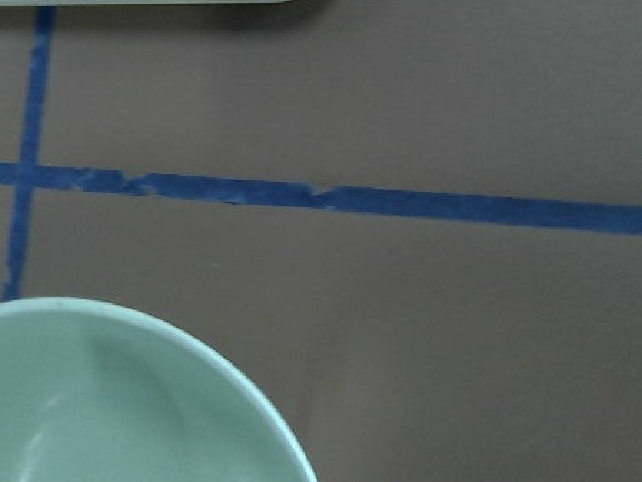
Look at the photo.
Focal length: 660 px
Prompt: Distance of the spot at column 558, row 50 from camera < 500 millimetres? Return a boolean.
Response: true

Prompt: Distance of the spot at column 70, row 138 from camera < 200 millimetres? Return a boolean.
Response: false

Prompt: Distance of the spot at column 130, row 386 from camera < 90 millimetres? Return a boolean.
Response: false

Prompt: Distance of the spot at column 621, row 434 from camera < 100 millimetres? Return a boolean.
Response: false

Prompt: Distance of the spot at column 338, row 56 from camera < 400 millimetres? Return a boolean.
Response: true

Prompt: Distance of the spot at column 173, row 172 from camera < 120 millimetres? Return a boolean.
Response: false

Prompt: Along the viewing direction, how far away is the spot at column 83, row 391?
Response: approximately 183 millimetres

